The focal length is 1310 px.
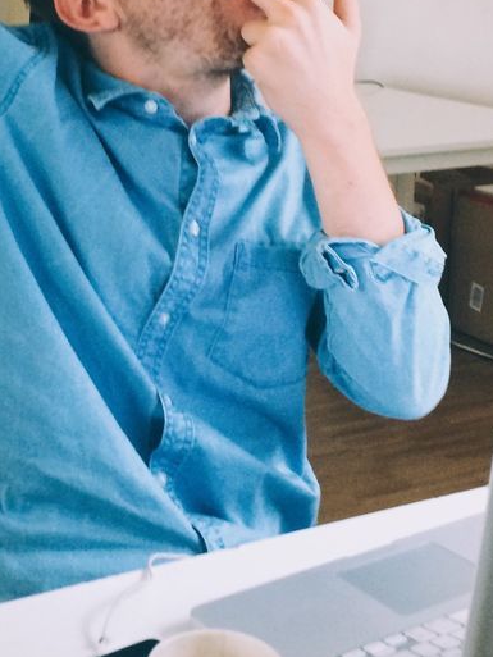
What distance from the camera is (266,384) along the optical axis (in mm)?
1207

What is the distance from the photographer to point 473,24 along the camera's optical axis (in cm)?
396

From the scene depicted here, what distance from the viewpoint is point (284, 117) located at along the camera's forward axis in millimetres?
1074

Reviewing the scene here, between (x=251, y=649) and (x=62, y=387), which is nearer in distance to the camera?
(x=251, y=649)

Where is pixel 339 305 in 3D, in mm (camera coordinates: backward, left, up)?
(-1085, -75, 20)

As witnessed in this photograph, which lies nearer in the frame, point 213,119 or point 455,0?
point 213,119

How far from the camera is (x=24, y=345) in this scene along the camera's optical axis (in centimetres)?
112

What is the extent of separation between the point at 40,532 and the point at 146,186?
0.32m

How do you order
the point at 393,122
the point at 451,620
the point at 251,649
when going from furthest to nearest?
the point at 393,122, the point at 451,620, the point at 251,649

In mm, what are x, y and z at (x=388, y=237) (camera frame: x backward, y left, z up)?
(-1088, -116, 75)

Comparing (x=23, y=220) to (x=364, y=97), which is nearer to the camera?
(x=23, y=220)

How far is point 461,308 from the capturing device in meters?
4.00

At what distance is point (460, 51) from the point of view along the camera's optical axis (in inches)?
159

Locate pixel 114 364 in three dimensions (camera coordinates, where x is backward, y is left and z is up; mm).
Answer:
(-1165, 117, -31)

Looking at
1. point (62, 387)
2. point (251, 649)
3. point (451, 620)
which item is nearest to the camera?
point (251, 649)

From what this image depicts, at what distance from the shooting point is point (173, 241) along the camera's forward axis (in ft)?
3.87

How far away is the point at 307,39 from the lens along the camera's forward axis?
1057mm

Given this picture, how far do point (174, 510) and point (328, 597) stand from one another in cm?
21

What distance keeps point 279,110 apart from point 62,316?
0.27 metres

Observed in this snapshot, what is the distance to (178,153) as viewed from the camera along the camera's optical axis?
1180 mm

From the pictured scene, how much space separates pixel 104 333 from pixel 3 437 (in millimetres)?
124

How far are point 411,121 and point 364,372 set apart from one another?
2.39m

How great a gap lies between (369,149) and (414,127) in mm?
2261
